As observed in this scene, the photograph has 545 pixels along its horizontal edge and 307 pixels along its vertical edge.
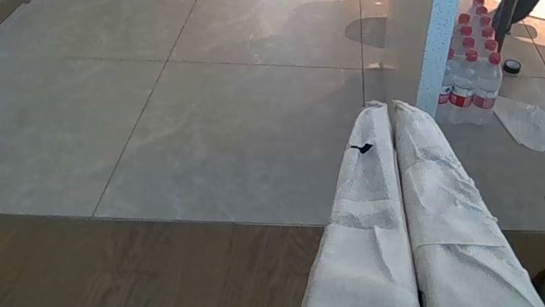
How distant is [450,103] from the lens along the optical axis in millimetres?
1263

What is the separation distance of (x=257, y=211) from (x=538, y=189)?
676mm

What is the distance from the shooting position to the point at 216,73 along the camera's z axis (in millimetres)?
1520

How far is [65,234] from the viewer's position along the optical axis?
3.667 ft

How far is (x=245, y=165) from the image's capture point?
123.7 cm

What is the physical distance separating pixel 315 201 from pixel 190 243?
0.286 m

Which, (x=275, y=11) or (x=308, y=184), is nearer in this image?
(x=308, y=184)

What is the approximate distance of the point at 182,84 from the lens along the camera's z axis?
148.8 cm

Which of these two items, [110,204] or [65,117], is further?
[65,117]

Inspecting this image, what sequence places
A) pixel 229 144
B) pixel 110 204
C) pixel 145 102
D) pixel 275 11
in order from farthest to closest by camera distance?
pixel 275 11
pixel 145 102
pixel 229 144
pixel 110 204

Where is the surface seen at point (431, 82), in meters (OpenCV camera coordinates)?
(0.273, -0.122, 0.817)

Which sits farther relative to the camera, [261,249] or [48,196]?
[48,196]

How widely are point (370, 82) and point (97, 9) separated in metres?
1.017

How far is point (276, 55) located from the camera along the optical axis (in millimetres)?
1585

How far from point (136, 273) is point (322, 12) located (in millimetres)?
1142

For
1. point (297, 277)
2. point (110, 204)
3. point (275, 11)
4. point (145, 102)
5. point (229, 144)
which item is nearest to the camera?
point (297, 277)

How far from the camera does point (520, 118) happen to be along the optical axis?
1309 millimetres

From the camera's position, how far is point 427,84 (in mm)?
821

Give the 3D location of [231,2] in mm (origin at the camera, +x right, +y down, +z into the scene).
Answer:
(-146, -554, 1848)

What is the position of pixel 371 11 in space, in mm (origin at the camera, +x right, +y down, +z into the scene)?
(364, -523, 1775)

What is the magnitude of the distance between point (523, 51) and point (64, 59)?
1.469m

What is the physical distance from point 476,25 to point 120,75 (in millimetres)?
1043

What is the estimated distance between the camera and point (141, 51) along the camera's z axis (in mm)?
1625
